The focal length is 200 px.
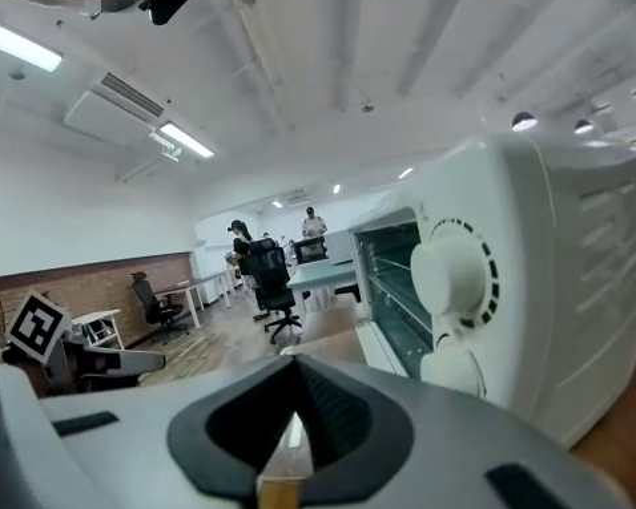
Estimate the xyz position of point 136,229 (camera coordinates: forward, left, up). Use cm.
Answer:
(252.4, 297.3, 42.6)

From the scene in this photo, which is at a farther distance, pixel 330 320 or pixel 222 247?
pixel 222 247

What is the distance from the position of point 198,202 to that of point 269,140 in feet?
6.78

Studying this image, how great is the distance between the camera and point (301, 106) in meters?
3.10

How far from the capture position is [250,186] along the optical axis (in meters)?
3.86

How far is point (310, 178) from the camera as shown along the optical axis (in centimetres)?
382.4

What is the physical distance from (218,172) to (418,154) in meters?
4.19

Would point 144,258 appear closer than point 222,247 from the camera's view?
Yes

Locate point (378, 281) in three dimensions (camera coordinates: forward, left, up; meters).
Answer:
(0.377, -0.116, -0.051)

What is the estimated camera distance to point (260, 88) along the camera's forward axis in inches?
88.03

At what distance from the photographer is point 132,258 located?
2418 mm

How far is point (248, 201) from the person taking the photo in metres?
3.92

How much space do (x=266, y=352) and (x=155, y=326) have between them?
7.882 ft

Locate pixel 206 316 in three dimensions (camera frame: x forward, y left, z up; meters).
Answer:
(3.150, 1.961, -1.126)

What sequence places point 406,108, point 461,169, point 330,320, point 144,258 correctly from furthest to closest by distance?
point 406,108
point 144,258
point 330,320
point 461,169

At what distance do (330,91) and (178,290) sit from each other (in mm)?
4140

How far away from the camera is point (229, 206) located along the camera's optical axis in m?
3.95

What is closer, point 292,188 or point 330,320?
point 330,320

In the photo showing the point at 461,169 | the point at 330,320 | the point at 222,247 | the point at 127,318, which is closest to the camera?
the point at 461,169

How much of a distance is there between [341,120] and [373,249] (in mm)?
4133

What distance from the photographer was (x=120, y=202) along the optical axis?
2.24m

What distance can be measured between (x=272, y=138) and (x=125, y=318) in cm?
413.0

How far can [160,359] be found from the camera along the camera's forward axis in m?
0.18
